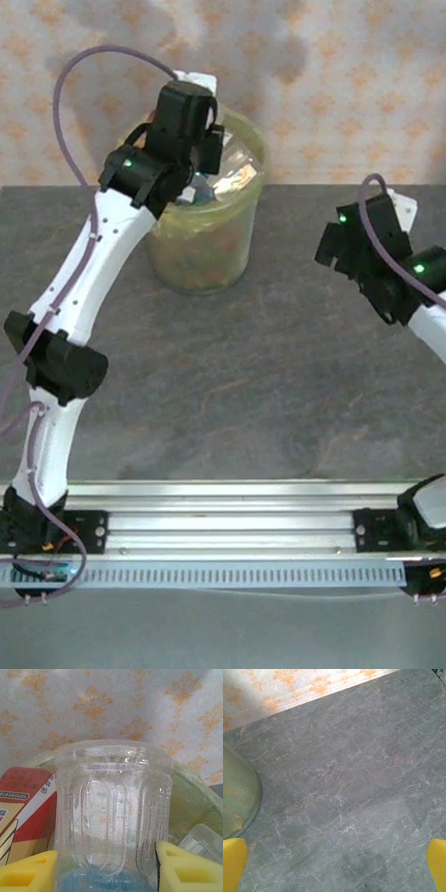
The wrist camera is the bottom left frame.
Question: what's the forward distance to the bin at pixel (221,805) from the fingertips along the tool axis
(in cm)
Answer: roughly 9.0 centimeters

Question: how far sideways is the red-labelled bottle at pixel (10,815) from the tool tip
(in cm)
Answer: 7.5 centimeters to the left

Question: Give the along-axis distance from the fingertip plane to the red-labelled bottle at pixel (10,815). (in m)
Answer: roughly 0.064 meters

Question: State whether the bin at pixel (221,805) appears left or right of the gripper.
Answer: right

